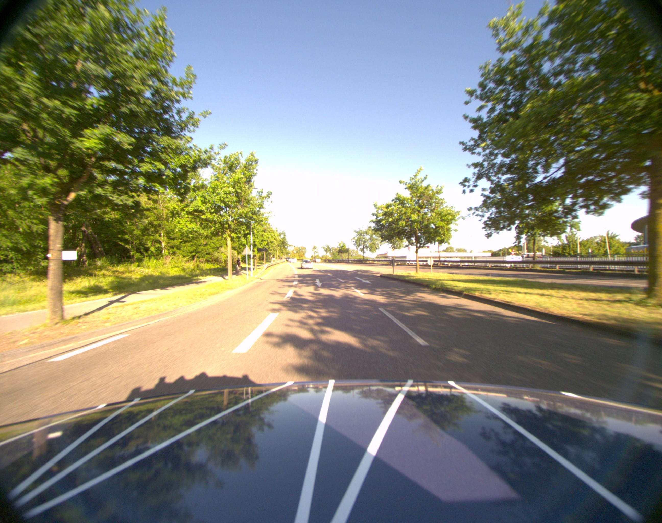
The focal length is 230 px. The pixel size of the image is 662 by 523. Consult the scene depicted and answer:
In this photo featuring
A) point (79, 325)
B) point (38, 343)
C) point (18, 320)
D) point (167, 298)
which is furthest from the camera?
point (167, 298)

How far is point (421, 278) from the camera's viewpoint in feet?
49.9

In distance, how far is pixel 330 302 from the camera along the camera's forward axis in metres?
9.07

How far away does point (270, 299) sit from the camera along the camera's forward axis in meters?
10.7

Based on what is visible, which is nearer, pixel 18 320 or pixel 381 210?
pixel 18 320

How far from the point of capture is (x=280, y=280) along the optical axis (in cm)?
1994

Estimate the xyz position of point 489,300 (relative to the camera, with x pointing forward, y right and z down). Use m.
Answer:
(7.28, 4.92, 1.15)

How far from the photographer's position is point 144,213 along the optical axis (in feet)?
28.0

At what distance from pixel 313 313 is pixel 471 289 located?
6310 mm

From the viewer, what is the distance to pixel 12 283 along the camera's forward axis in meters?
11.9

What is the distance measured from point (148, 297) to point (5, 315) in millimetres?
3982

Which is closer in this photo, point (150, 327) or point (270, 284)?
point (150, 327)

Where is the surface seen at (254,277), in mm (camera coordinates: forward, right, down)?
(21295, -7150, 1224)

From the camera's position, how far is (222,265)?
30.5 meters

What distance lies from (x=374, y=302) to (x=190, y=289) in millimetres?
11409

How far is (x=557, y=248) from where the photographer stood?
35561mm

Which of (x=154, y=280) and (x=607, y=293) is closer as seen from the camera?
(x=607, y=293)

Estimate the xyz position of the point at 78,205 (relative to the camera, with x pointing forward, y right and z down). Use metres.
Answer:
(6.76, -7.39, -1.71)

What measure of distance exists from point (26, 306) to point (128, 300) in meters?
2.95

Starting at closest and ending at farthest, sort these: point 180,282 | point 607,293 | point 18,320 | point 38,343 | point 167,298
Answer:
point 38,343
point 18,320
point 607,293
point 167,298
point 180,282

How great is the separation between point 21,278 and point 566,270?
33234 millimetres

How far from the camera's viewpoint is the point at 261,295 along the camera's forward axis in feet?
39.4

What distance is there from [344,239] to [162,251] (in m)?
45.5
